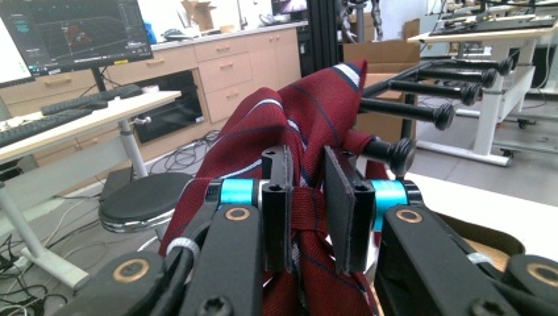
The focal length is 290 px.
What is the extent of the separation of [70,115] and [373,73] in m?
1.693

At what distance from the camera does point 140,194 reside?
94.3 centimetres

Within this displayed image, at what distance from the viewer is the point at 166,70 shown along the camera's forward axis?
225.5cm

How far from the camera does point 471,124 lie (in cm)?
209.3

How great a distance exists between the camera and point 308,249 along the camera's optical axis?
3.80 inches

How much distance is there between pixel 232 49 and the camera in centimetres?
265.1

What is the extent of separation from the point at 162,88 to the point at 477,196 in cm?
232.7

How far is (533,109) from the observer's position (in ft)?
6.964

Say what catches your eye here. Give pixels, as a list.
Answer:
- tie (309, 138)

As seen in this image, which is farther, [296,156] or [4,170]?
[4,170]

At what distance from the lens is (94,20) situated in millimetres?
1313

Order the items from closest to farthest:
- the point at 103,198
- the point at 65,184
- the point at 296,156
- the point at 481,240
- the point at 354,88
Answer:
the point at 296,156, the point at 354,88, the point at 481,240, the point at 65,184, the point at 103,198

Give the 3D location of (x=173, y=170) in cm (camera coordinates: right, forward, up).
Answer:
(-77.2, 207.7, -9.0)

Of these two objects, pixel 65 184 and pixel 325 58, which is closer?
pixel 325 58

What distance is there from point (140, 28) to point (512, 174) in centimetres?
207.2

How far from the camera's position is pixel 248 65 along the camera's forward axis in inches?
110.46

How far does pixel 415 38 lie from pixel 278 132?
1.781 metres

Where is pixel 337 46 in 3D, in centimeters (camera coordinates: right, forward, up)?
(23.5, 114.7, 44.8)
